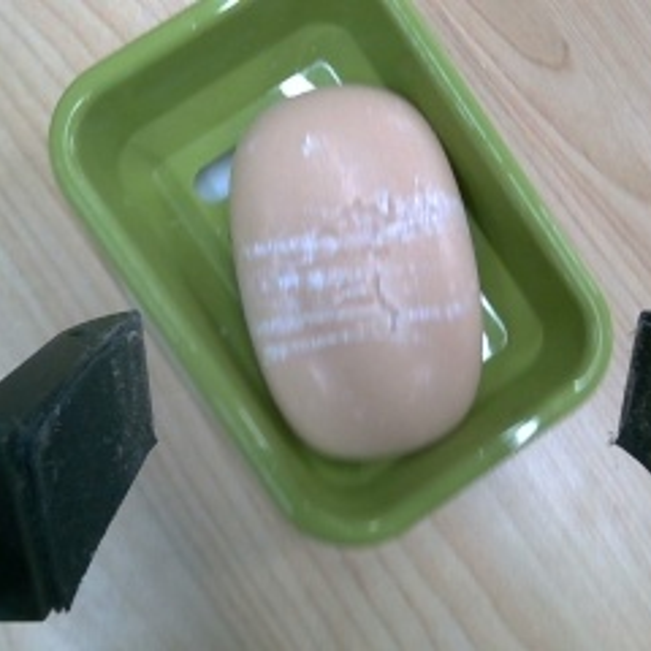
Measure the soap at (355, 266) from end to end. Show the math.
Actual size ≈ 8.6 cm
Opposite edges: (320, 90), (393, 454)
Apparent size = √((393 - 320)² + (454 - 90)²) = 371 px
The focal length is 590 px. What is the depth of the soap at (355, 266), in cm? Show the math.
Depth = focal length · actual size / apparent size = 590 · 8.6 / 371 = 13.7 cm
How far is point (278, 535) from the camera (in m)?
0.167
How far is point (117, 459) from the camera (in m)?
0.087
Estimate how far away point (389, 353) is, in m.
0.130
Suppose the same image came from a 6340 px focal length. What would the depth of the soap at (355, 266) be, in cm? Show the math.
Depth = focal length · actual size / apparent size = 6340 · 8.6 / 371 = 147.0 cm
